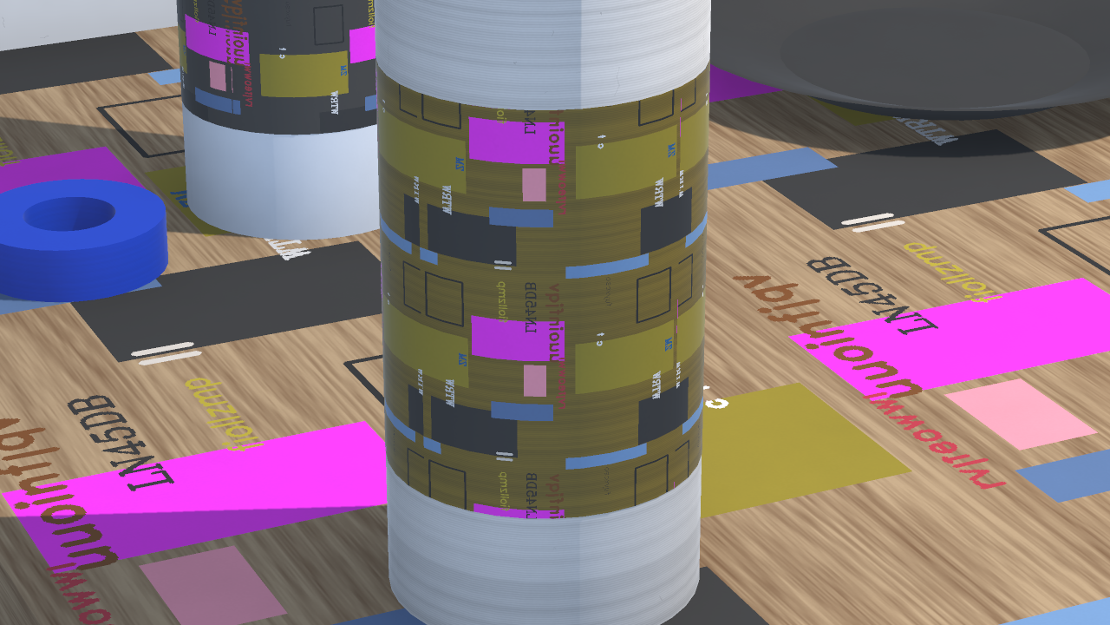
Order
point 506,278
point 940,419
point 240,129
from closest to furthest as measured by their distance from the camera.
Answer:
point 506,278
point 940,419
point 240,129

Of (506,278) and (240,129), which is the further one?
(240,129)

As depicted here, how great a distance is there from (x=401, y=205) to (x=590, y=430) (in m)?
0.077

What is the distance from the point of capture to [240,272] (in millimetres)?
1074

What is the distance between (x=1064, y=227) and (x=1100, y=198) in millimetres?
34

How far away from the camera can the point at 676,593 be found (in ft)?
2.789

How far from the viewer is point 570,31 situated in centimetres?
76.4

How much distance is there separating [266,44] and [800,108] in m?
0.250

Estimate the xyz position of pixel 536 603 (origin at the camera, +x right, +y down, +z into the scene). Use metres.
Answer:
(-0.005, 0.078, 0.829)

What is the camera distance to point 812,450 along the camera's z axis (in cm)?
94.6

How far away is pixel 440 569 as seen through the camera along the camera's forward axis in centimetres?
83.6

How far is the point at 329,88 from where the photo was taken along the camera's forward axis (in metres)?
1.079

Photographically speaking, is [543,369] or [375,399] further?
[375,399]

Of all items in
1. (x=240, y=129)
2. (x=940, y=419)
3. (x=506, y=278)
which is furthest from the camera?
(x=240, y=129)

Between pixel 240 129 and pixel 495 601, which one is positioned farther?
pixel 240 129

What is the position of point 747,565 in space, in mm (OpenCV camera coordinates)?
(55, 72, 878)

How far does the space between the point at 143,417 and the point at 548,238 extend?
0.747 ft

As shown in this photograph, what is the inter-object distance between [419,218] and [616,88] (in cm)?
6.5

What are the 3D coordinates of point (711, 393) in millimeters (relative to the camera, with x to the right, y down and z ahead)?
(50, 26, 983)

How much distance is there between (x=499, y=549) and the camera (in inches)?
32.44

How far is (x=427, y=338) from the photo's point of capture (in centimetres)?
81.0

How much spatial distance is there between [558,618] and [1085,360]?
0.834ft

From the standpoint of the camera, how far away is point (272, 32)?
106.9 cm
